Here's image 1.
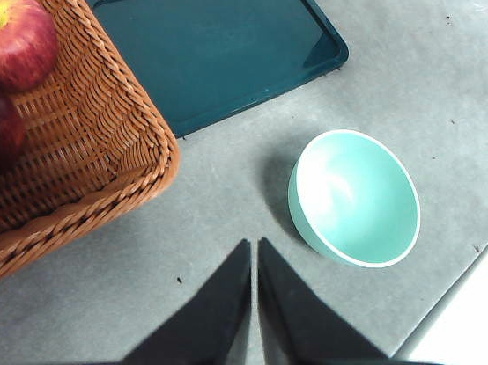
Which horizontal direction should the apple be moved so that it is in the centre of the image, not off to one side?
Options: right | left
right
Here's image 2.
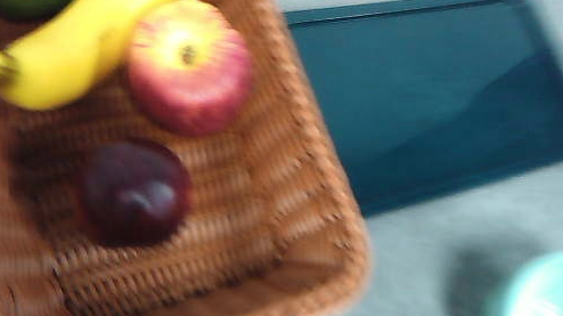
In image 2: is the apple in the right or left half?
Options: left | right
left
